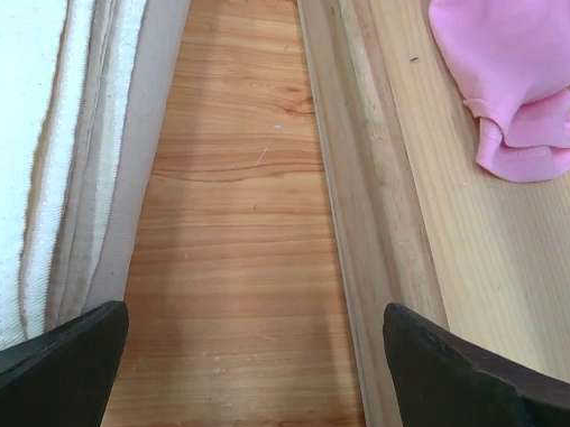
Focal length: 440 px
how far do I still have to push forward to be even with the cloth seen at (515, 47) 18.5 centimeters
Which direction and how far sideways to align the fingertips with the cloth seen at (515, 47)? right 15.4 centimeters
